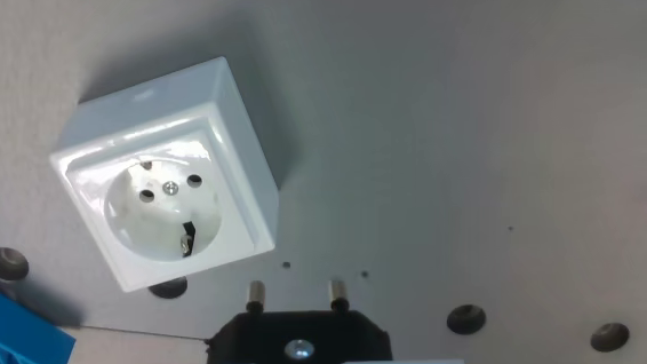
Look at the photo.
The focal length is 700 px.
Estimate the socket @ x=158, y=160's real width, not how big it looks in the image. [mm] About 71 millimetres across.
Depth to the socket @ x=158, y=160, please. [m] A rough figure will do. The socket @ x=158, y=160 sits about 0.23 metres away.
